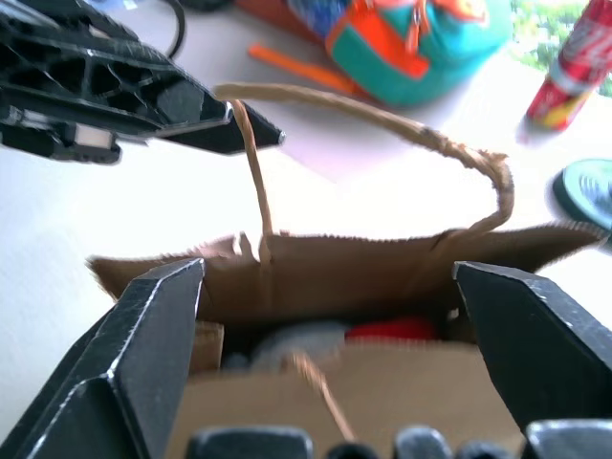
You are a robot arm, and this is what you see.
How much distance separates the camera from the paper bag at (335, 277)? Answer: 18.3 centimeters
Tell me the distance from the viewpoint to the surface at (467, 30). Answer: 38.5 centimeters
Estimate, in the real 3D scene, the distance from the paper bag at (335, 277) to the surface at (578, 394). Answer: 12.5 centimeters
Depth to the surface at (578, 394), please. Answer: 6.1 centimeters
